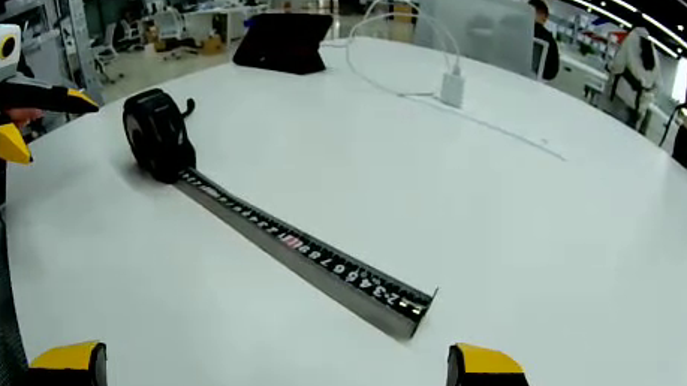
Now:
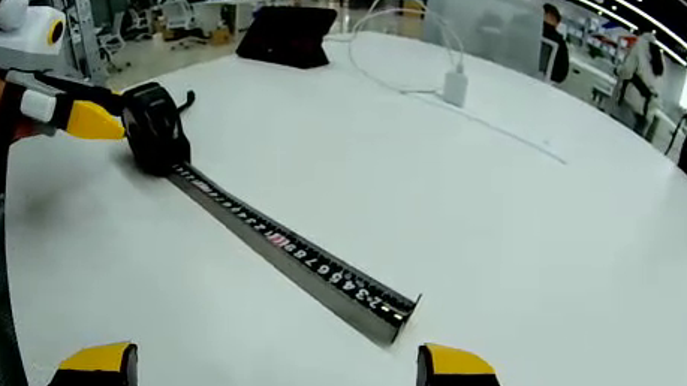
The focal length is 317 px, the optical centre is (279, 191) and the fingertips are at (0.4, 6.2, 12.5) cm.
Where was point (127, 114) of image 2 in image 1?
[131, 121]
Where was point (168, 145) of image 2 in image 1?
[172, 152]
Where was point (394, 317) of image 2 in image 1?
[412, 312]
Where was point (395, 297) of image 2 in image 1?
[413, 293]
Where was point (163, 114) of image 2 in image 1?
[169, 120]
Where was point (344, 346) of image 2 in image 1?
[362, 343]
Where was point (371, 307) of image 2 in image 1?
[389, 303]
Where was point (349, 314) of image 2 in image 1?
[367, 312]
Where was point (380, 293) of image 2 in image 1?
[397, 290]
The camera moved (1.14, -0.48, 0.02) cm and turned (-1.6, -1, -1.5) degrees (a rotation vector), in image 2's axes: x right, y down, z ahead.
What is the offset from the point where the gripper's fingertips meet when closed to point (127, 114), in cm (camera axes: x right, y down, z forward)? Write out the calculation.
Match in image 1: (131, 121)
Lens distortion: too large to triangulate
Estimated depth ≈ 29.2 cm
Right of the camera ≈ -15.5 cm
Down from the camera ≈ -7.9 cm
Offset = (right, down, depth) - fingertips = (-15.5, -7.9, 29.2) - (0.4, 6.2, 12.5) = (-15.9, -14.1, 16.7) cm
Between the fingers? no
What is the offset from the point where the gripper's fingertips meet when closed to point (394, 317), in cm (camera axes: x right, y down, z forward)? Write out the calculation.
Match in image 1: (412, 312)
Lens distortion: too large to triangulate
Estimated depth ≈ 15.7 cm
Right of the camera ≈ 6.4 cm
Down from the camera ≈ 7.0 cm
Offset = (right, down, depth) - fingertips = (6.4, 7.0, 15.7) - (0.4, 6.2, 12.5) = (6.0, 0.8, 3.2) cm
Between the fingers? no
